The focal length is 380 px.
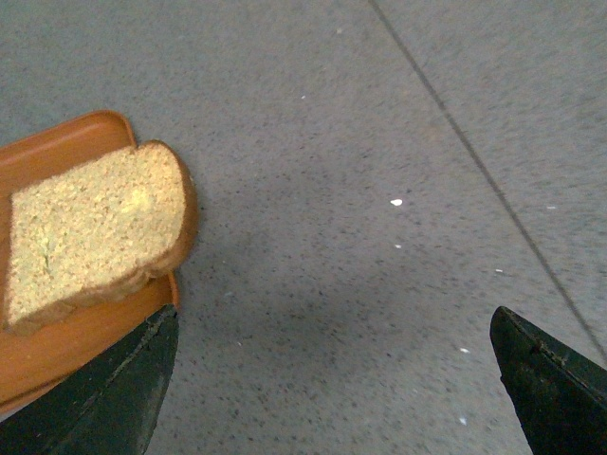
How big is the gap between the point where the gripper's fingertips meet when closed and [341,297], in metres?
0.154

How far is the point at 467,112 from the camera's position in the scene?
0.308 m

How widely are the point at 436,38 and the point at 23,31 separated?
1.447 ft

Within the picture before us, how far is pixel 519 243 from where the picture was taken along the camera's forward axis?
256 millimetres

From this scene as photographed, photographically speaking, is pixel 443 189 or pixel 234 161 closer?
pixel 443 189

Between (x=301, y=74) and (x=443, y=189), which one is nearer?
(x=443, y=189)

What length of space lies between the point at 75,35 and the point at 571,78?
487mm

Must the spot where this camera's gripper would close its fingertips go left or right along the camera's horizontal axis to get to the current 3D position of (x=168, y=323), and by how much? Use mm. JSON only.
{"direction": "left", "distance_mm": 41}

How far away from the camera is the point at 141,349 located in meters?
0.080

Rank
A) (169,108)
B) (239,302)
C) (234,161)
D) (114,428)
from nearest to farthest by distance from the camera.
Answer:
(114,428), (239,302), (234,161), (169,108)

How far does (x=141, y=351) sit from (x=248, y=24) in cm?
38.6

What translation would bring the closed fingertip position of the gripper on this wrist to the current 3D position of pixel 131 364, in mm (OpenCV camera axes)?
(-43, 4, -25)

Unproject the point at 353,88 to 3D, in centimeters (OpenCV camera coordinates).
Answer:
(4.3, -12.6, 33.1)

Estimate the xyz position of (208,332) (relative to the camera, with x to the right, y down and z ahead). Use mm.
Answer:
(-64, 67, 250)

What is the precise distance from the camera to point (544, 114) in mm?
300

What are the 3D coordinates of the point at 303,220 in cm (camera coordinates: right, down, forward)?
(0.0, -0.9, 27.9)

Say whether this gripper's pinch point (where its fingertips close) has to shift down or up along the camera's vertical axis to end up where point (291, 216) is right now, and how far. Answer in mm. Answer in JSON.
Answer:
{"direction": "up", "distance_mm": 34}

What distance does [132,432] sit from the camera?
0.078 m

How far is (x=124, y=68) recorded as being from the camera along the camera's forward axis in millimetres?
372

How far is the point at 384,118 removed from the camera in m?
0.313

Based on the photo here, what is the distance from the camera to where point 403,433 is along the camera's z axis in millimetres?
214

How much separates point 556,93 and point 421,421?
0.280 m

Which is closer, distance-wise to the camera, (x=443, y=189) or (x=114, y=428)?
(x=114, y=428)

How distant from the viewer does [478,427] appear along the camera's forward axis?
212 millimetres

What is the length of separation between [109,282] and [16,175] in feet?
0.547

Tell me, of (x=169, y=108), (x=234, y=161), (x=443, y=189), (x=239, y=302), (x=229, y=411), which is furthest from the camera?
(x=169, y=108)

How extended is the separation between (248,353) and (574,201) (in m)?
0.249
